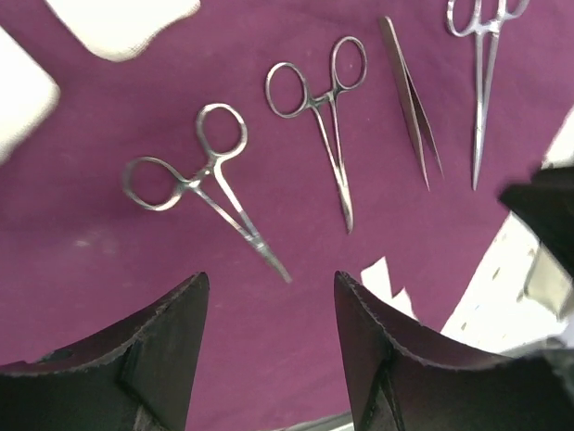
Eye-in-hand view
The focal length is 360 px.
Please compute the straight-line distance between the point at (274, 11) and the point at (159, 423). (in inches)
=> approx. 6.7 in
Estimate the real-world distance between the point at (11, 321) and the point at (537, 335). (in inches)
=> approx. 25.8 in
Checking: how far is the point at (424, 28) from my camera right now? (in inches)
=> approx. 8.4 in
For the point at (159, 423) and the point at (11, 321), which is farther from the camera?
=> the point at (11, 321)
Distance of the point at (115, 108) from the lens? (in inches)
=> approx. 6.0 in
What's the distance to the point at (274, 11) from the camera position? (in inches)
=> approx. 6.6 in
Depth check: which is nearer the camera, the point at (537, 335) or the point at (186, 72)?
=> the point at (186, 72)
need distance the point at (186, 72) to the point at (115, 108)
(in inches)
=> approx. 1.4 in
